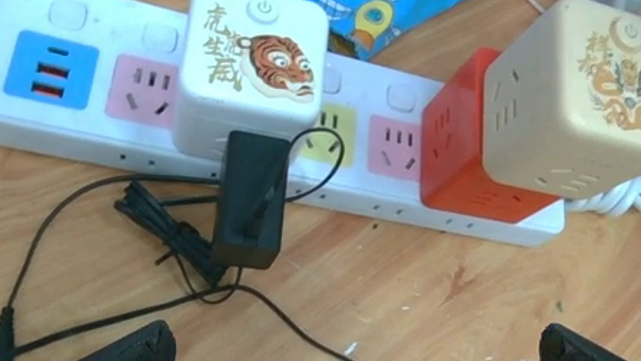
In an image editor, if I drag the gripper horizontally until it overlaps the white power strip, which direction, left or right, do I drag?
left
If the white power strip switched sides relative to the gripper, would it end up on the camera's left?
no
